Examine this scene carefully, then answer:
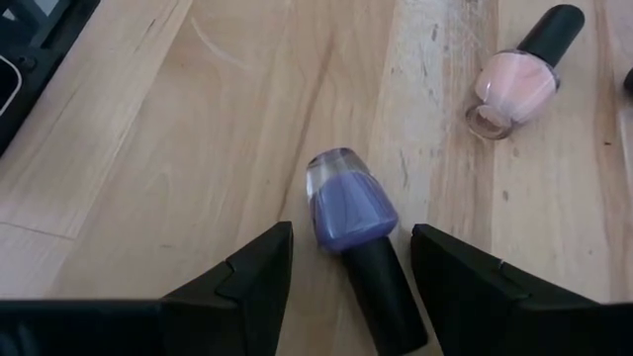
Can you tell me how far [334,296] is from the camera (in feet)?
0.352

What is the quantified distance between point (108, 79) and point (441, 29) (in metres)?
0.145

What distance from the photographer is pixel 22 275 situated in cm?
10.9

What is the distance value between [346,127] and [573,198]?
0.083m

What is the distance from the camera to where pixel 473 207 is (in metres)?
0.111

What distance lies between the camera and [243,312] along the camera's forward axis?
60 millimetres

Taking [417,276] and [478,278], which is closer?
[478,278]

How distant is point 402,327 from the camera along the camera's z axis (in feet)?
0.295

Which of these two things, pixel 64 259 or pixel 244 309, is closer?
pixel 244 309

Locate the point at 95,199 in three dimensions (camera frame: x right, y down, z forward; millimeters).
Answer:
(-84, 7, 119)

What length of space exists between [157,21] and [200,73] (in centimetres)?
3.7

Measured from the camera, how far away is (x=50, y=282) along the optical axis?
109mm

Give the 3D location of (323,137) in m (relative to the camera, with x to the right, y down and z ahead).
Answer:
(0.002, -0.016, 0.124)

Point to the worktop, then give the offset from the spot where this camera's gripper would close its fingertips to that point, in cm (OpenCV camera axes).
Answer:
(148, 148), offset (-7.7, -3.1, 1.6)

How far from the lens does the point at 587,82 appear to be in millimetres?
124

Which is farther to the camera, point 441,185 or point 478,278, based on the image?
point 441,185

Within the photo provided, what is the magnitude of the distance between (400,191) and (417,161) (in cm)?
1.4

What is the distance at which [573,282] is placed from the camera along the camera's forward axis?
10.1cm
